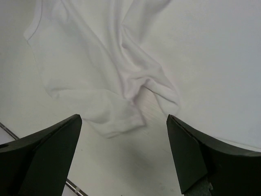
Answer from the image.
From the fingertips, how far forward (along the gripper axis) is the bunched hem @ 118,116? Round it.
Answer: 0.07 m
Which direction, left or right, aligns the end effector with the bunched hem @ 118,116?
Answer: Left
